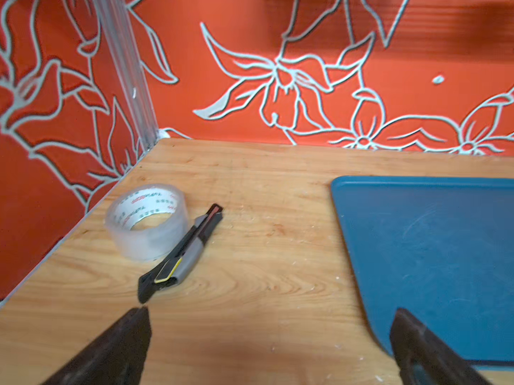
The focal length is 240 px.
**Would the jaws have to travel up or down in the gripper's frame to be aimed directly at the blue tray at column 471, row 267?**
Down.

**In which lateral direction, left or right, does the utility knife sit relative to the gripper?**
Left.

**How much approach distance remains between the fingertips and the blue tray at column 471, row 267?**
15.0 cm.

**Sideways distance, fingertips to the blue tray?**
23.9 cm right.

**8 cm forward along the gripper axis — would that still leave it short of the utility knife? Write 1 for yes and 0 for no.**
1

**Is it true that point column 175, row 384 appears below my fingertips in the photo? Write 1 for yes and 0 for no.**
1.

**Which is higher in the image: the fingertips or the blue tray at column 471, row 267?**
The blue tray at column 471, row 267.

